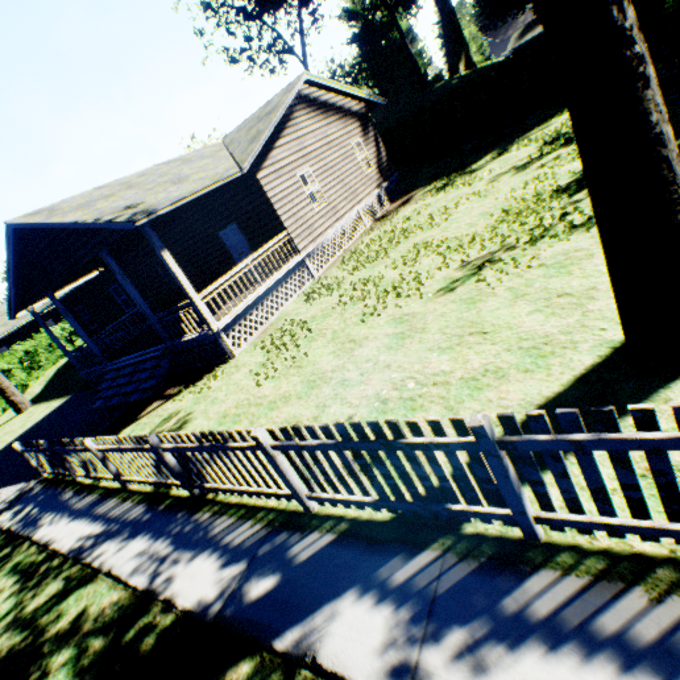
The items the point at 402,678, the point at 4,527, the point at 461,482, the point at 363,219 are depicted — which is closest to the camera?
the point at 402,678

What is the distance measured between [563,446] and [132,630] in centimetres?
497

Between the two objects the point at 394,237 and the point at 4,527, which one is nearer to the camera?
the point at 4,527

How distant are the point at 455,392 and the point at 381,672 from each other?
3.38 metres

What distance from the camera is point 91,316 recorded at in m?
25.0

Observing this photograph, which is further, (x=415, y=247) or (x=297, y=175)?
(x=297, y=175)

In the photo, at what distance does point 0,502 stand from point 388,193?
19.8 metres

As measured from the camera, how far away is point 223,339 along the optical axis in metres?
11.9

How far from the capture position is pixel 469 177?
1737 cm

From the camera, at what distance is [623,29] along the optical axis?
3396 mm

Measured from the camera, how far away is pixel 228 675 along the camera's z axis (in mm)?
3744

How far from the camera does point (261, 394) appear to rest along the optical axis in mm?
8932

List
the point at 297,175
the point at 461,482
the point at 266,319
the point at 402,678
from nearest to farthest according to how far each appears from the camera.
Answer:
the point at 402,678
the point at 461,482
the point at 266,319
the point at 297,175

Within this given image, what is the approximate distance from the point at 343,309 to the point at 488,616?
27.4 ft

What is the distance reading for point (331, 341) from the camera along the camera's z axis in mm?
9545

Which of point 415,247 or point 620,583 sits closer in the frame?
point 620,583

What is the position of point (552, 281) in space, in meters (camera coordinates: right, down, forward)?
(3.42, -0.97, 7.08)

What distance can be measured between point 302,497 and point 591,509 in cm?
287

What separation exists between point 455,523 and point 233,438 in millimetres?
2632

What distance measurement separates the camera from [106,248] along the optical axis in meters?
12.0

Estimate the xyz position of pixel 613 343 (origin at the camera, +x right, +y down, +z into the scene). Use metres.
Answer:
(3.18, 0.02, 5.18)

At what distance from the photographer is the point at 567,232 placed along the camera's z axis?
823 centimetres

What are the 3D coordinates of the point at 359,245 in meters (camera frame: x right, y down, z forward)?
(0.71, -3.81, 16.85)
